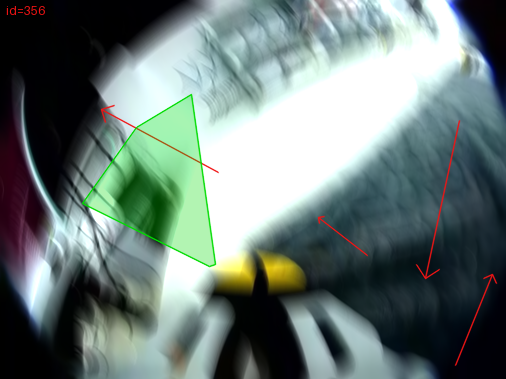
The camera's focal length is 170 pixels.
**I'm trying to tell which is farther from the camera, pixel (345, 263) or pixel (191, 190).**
pixel (191, 190)

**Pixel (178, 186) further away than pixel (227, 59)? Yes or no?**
yes

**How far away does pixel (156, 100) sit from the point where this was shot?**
1.8 m

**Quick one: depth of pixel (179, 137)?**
2.1 m

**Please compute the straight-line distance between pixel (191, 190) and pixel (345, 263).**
0.4 m

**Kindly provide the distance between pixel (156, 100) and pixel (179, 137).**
0.7 m

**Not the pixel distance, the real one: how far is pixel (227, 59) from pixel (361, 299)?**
2.4 m

